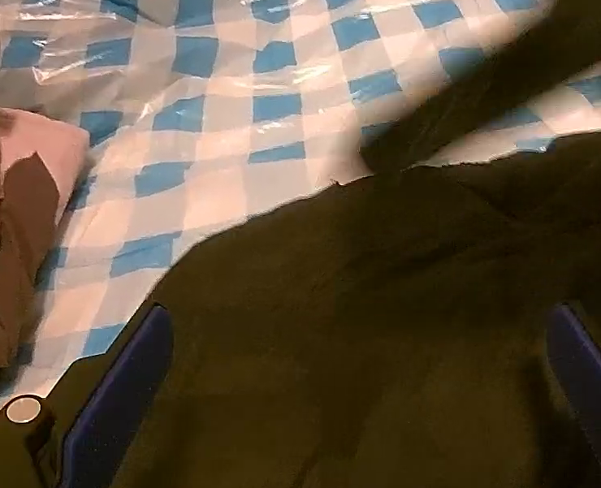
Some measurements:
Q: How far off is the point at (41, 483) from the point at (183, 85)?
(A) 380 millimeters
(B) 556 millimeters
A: B
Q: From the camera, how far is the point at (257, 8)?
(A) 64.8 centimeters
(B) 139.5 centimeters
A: A
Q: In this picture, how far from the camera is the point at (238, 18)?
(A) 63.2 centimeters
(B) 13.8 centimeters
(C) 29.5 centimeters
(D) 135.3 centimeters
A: A
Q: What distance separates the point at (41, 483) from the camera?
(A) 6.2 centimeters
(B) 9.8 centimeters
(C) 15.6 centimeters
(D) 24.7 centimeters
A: A
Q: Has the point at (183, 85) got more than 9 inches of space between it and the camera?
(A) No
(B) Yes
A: B
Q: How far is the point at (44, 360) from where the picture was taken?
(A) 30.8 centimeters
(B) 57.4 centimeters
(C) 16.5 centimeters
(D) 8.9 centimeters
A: A
